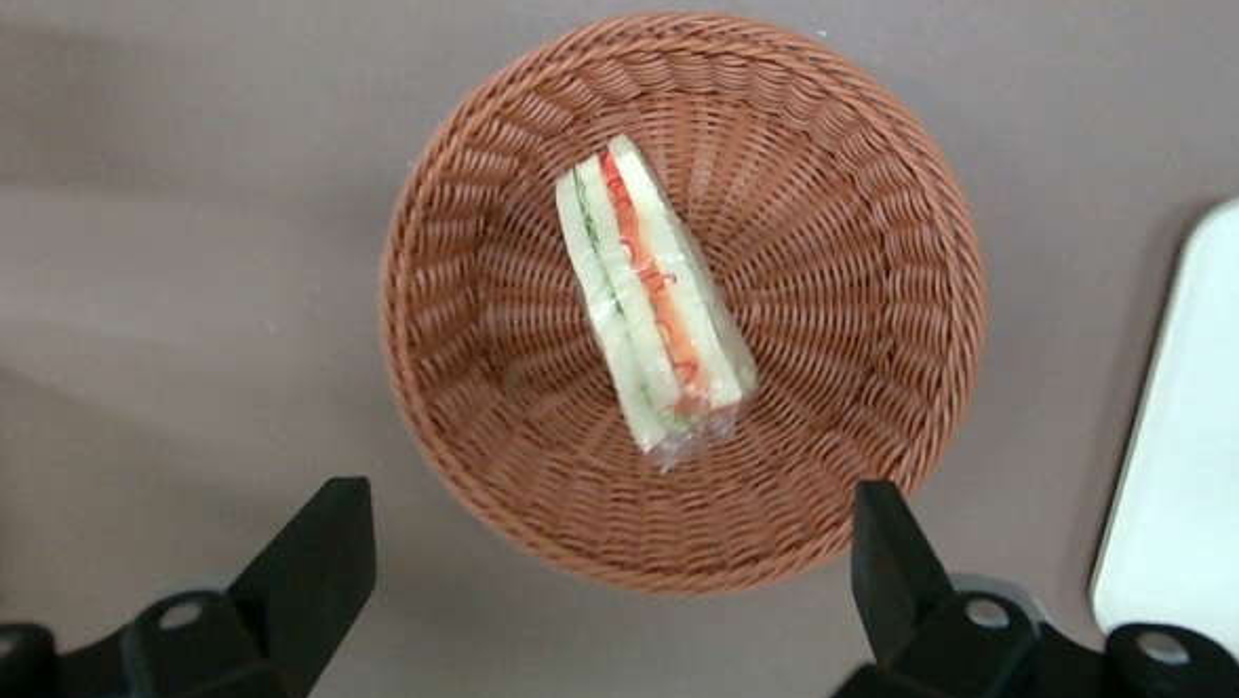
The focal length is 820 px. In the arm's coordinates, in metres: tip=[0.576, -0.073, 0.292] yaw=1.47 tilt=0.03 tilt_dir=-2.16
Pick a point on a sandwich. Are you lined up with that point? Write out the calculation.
Sandwich: pixel (650, 302)
Spot straight below the gripper: (661, 285)
Offset right in the image ≈ -0.005 m
Offset up in the image ≈ -0.007 m
Image right, in the arm's axes = (cos(yaw), sin(yaw)) = (cos(1.47), sin(1.47)) = (0.101, 0.995)
Image up, in the arm's axes = (-sin(yaw), cos(yaw)) = (-0.995, 0.101)
Move = offset right · image right + offset up · image up = -0.005 · (0.101, 0.995) + (-0.007) · (-0.995, 0.101) = (0.006, -0.006) m
Goal = tip + move = (0.576, -0.073) + (0.006, -0.006) = (0.582, -0.079) m
Distance to move = √(0.006² + (-0.006)²) = 0.008 m
Lined up (within 0.02 m)? 0.008 < 0.02, so yes
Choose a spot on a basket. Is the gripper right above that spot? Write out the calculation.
Basket: pixel (843, 180)
Spot straight below the gripper: (661, 285)
Offset right in the image ≈ 0.092 m
Offset up in the image ≈ 0.037 m
Image right, in the arm's axes = (cos(yaw), sin(yaw)) = (cos(1.47), sin(1.47)) = (0.101, 0.995)
Image up, in the arm's axes = (-sin(yaw), cos(yaw)) = (-0.995, 0.101)
Move = offset right · image right + offset up · image up = 0.092 · (0.101, 0.995) + 0.037 · (-0.995, 0.101) = (-0.028, 0.095) m
Goal = tip + move = (0.576, -0.073) + (-0.028, 0.095) = (0.548, 0.022) m
Distance to move = √((-0.028)² + 0.095²) = 0.099 m
Lined up (within 0.02 m)? 0.099 ≥ 0.02, so no
